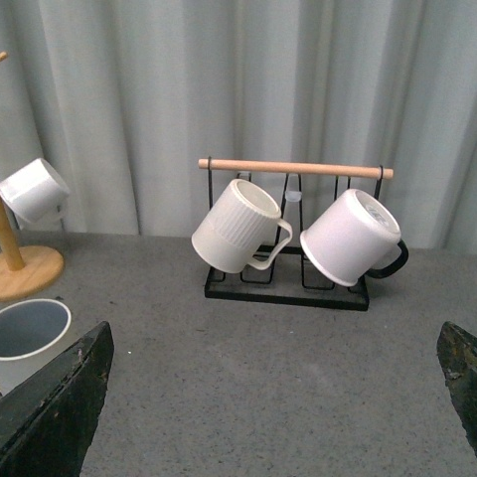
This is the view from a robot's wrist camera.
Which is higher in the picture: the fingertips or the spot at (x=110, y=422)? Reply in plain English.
The fingertips are higher in the picture.
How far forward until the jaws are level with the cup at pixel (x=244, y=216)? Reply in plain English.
It's 34.5 cm.
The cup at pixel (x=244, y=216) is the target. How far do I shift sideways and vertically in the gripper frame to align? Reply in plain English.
The gripper should go 0.2 cm to the right and 13.7 cm down.
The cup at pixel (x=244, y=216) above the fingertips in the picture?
Yes.
